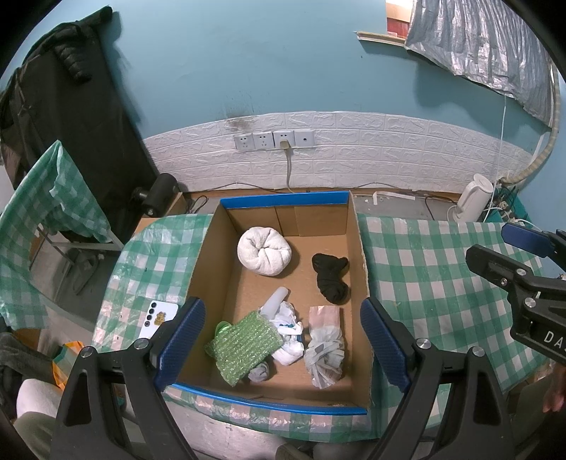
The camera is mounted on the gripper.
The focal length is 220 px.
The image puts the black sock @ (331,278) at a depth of 32 cm.
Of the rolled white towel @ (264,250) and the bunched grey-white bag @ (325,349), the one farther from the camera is the rolled white towel.
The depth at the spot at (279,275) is 38 cm.
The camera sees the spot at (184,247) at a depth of 46 cm.
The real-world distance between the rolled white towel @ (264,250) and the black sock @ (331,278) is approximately 12 cm.
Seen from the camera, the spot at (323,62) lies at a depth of 54 cm.
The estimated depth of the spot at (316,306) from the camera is 31 cm.
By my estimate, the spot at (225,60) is 56 cm from the camera.
